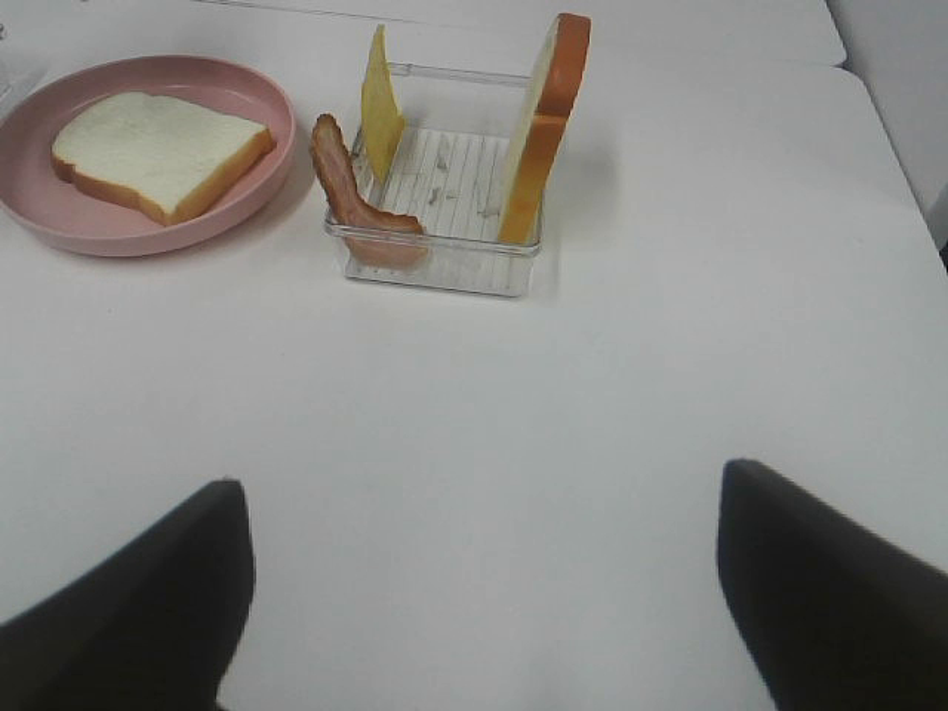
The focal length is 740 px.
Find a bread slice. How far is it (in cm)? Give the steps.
Location: (159, 156)
Edges: (62, 128), (236, 181)
Span in the image = sqrt((236 - 62)^2 + (181 - 128)^2) = 182 px
Physical span: about 13.1 cm
Depth = focal length * physical span / span in the image = 740 * 13.1 / 182 = 53.3 cm
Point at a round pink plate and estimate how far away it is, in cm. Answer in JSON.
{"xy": [70, 221], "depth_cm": 49.7}
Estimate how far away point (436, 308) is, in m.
0.467
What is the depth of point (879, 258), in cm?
51.2
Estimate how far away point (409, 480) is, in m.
0.388
